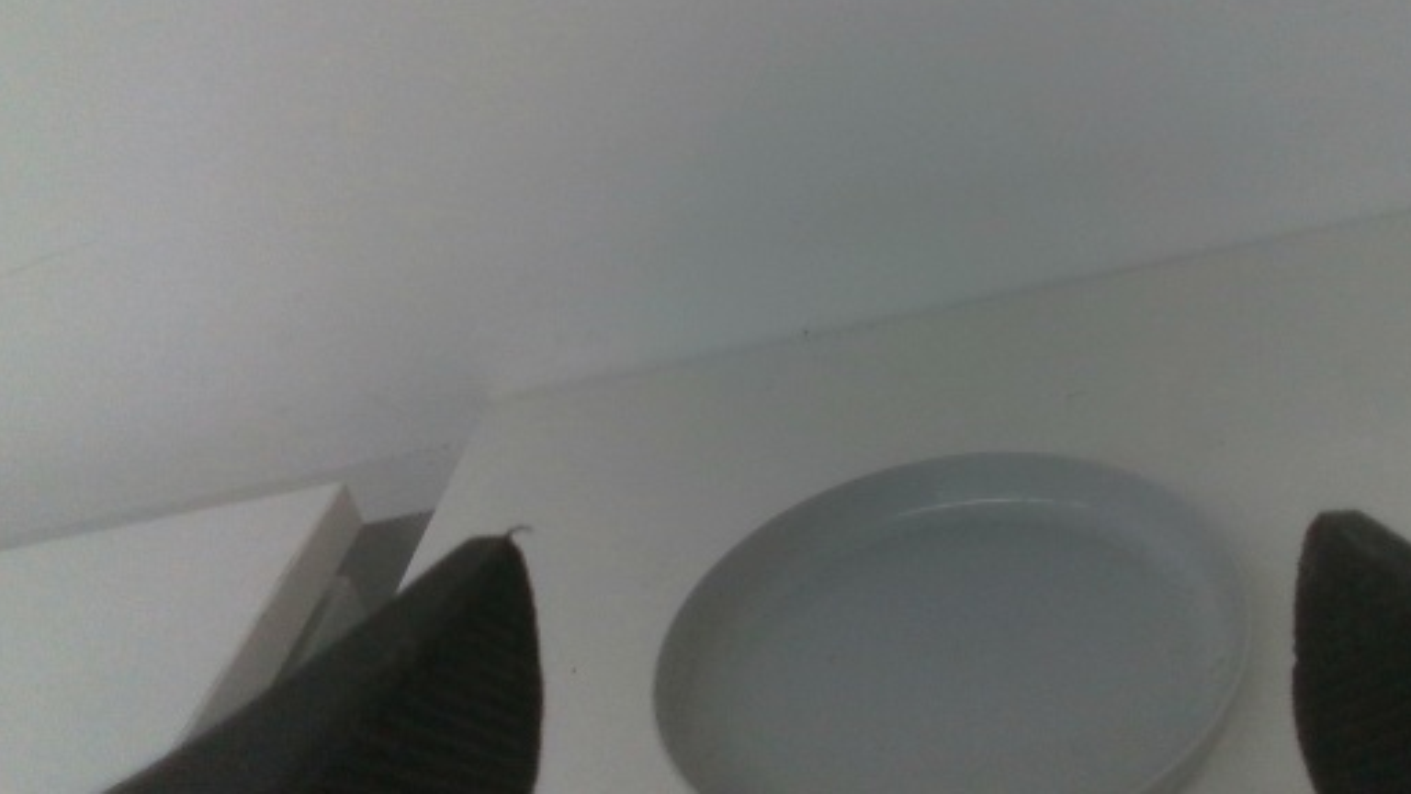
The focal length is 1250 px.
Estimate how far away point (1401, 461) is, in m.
0.455
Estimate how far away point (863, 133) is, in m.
0.615
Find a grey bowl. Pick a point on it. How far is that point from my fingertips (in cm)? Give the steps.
Where the fingertips would meet: at (917, 623), depth ≈ 11.9 cm
Grey bowl: at (946, 657), depth ≈ 40.5 cm
Forward = object depth − fingertip depth = 40.5 − 11.9 = 28.6 cm
Right of the fingertips ≈ 1.9 cm
Down from the fingertips ≈ 8.5 cm
Total distance = √(forward² + right² + down²) = √(28.6² + 1.9² + 8.5²) = 29.9 cm
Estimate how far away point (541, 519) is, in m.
0.543
